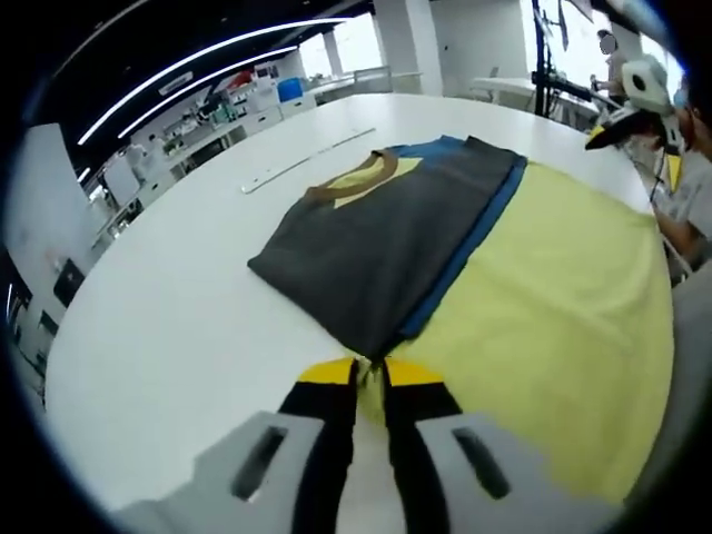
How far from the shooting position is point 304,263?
0.20 meters

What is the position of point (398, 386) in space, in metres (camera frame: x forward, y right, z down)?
(0.089, 0.014, 0.053)

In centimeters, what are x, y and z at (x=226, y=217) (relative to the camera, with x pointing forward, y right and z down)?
(30.5, -21.1, -6.6)

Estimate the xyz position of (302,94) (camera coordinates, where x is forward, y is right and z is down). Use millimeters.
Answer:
(2044, -711, -1857)

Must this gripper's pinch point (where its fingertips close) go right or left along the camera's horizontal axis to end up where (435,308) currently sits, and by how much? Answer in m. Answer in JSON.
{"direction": "right", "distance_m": 0.048}

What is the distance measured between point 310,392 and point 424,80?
464.4 centimetres

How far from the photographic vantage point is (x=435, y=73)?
3.22 metres

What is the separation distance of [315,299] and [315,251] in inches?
2.03

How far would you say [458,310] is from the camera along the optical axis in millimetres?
144

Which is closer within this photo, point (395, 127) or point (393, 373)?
point (393, 373)

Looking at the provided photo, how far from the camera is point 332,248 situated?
202 mm

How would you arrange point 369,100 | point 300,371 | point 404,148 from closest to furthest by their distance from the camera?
point 300,371 < point 404,148 < point 369,100

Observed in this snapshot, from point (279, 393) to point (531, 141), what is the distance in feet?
1.71

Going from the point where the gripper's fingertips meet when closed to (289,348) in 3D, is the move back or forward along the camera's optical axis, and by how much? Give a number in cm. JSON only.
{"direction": "forward", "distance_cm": 2.3}

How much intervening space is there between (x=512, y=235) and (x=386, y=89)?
2703 mm

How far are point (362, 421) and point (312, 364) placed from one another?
0.05m

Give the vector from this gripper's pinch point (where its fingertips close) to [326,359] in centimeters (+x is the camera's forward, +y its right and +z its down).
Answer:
(1.4, -2.3, 1.2)

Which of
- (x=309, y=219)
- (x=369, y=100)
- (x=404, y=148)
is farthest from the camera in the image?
(x=369, y=100)

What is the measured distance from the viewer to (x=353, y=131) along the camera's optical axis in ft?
1.49

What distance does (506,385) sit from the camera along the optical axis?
0.338ft

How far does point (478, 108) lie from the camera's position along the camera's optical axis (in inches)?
20.08

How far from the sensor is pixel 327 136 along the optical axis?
0.47m

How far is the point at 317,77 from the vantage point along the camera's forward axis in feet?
13.86

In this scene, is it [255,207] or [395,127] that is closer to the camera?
[255,207]

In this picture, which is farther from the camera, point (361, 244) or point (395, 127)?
point (395, 127)

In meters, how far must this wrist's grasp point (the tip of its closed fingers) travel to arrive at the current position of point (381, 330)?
0.02

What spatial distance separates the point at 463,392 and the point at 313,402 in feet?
0.28
